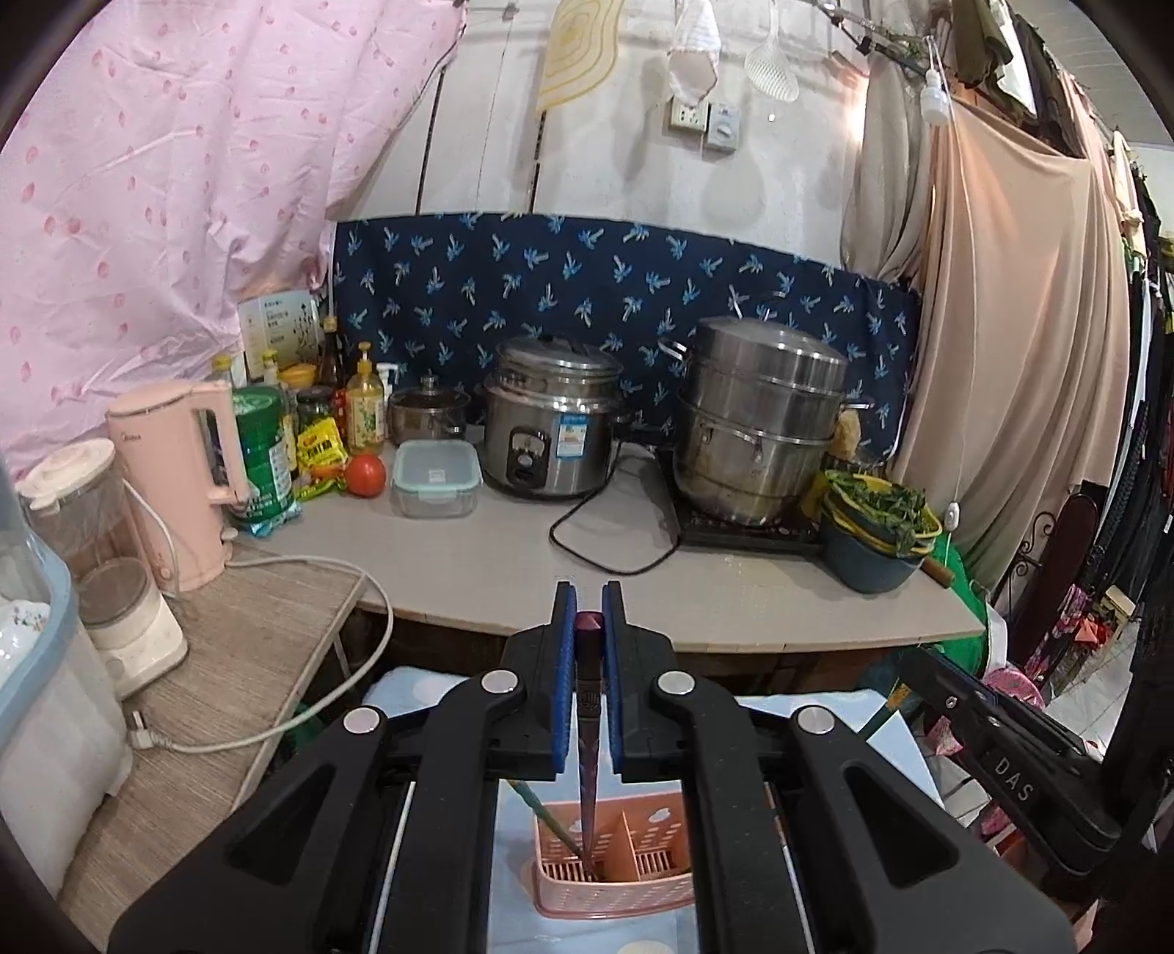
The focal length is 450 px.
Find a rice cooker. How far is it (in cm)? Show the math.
Location: (552, 392)
Opposite edges: (486, 414), (619, 420)
Apparent size = sqrt((619 - 486)**2 + (420 - 414)**2) = 133 px
Real size ~ 23.5 cm
Depth = focal length * real size / apparent size = 450 * 23.5 / 133 = 79.5 cm
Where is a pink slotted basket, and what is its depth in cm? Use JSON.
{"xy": [642, 836], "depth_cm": 27.5}
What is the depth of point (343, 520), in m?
0.658
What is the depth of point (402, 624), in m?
0.580
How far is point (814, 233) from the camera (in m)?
0.951
